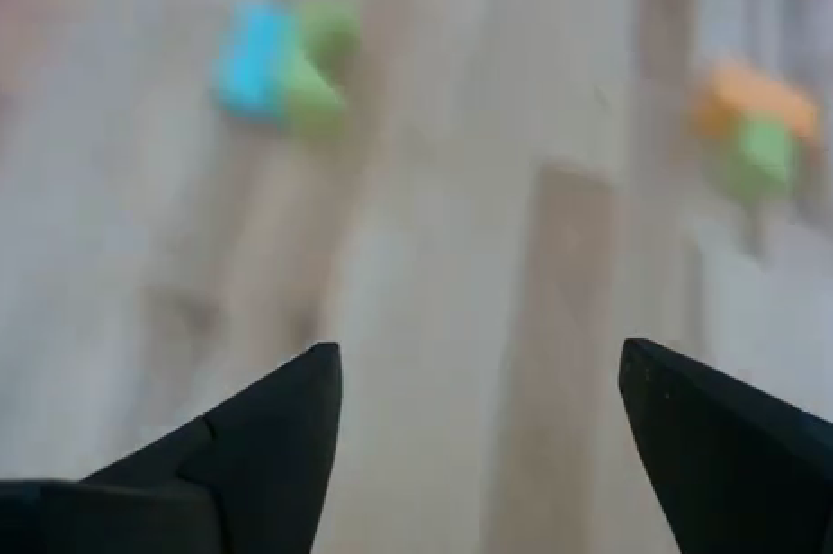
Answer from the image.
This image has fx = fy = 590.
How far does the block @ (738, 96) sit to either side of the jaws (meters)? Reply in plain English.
Centering the tool tip on the block @ (738, 96) calls for a sideways translation of 0.161 meters to the right.
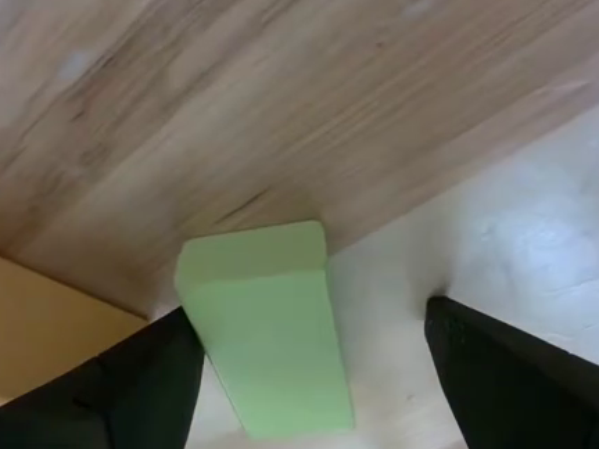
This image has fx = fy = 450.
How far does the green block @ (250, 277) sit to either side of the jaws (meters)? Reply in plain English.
Centering the tool tip on the green block @ (250, 277) calls for a sideways translation of 0.014 meters to the left.
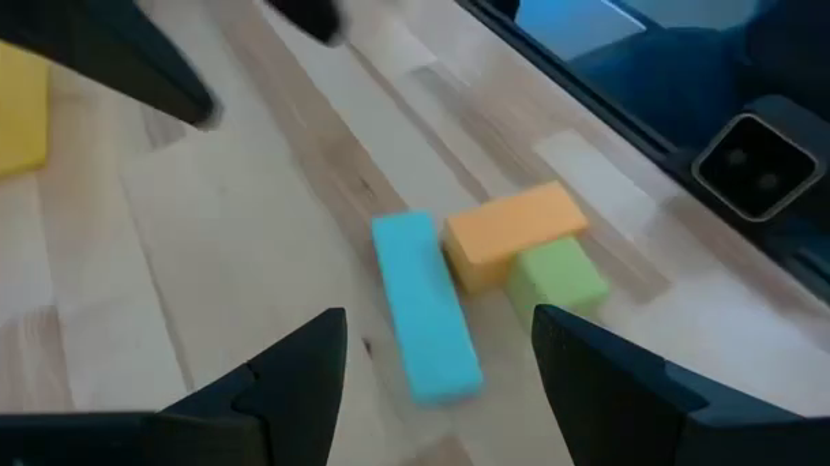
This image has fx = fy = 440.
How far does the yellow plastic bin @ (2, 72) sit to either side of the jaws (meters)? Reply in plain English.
Centering the tool tip on the yellow plastic bin @ (2, 72) calls for a sideways translation of 0.215 meters to the left.
